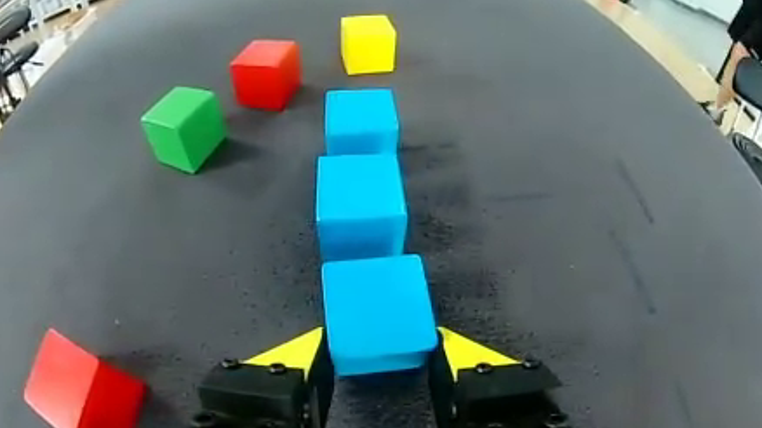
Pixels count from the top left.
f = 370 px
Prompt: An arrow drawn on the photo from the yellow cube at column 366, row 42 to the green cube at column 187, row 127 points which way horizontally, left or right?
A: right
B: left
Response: B

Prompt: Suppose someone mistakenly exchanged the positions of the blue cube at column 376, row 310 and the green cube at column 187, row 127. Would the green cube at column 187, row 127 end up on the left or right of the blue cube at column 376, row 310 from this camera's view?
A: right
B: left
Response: A

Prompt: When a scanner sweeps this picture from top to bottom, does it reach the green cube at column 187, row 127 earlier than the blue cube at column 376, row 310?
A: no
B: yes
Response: B

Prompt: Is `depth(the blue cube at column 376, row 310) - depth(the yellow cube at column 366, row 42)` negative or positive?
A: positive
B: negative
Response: B

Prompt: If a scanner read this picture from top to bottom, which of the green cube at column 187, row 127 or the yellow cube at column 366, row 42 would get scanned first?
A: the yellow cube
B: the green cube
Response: A

